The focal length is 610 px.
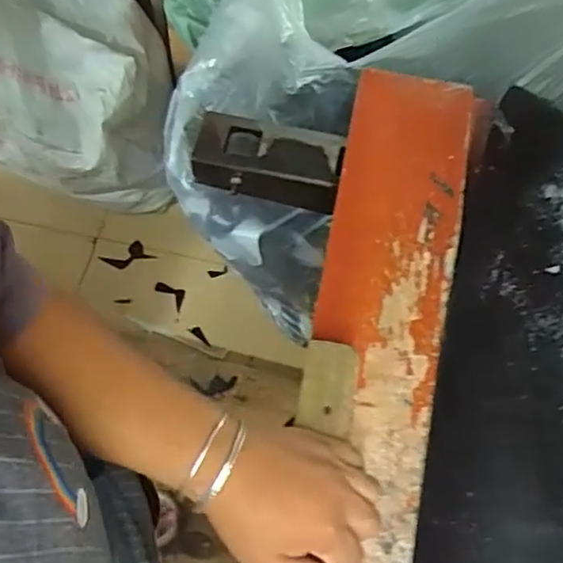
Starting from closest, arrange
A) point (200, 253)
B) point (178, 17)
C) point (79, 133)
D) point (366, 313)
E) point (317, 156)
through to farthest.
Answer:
point (366, 313) → point (317, 156) → point (178, 17) → point (79, 133) → point (200, 253)

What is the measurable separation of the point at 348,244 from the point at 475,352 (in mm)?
143

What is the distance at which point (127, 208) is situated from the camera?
1.633 metres

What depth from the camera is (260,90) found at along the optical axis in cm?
72.0

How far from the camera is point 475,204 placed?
561 millimetres

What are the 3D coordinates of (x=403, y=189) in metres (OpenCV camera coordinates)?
(0.112, -0.084, 0.565)

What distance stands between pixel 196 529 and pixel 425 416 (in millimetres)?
919

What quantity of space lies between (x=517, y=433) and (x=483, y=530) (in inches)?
3.20

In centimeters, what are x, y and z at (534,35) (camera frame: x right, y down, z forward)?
(23.6, -22.9, 57.6)

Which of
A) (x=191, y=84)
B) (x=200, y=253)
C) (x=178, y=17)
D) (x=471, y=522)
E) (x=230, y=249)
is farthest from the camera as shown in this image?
(x=200, y=253)

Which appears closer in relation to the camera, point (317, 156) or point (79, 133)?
point (317, 156)

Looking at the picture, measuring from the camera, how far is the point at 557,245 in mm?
561

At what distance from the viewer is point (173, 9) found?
1.121 meters

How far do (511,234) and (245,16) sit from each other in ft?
1.469

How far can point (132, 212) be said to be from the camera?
1642 millimetres

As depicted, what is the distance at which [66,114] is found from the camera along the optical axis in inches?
53.77

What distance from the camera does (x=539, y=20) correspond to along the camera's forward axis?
0.564 m

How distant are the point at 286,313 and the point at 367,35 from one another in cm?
46.7

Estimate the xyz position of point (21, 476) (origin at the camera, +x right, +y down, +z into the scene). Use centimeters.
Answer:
(-10.1, 7.6, 23.4)

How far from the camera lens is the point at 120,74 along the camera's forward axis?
132.5 cm

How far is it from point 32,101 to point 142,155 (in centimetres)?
26.1

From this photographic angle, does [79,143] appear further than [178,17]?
Yes

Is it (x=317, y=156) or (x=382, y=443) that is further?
(x=317, y=156)
